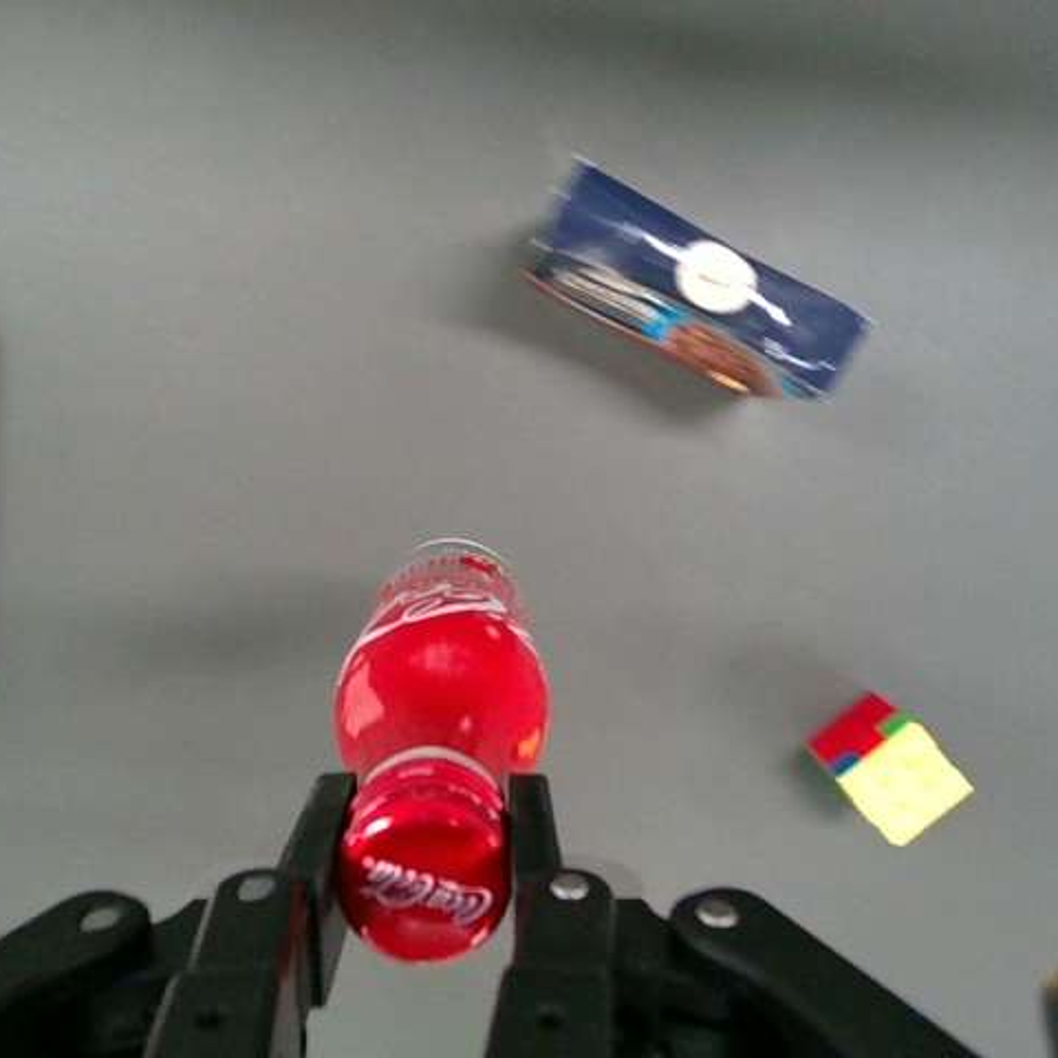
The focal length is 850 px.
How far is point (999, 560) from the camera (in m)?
0.530
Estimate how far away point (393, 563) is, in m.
0.524
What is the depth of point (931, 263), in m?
0.502
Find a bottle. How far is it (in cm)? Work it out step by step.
Location: (444, 693)
Opposite edges: (340, 750), (541, 750)
Span in pixels = 541 - 340 = 201 px
Real span ≈ 4.4 cm
Depth = focal length × real span / span in pixels = 850 × 4.4 / 201 = 18.6 cm
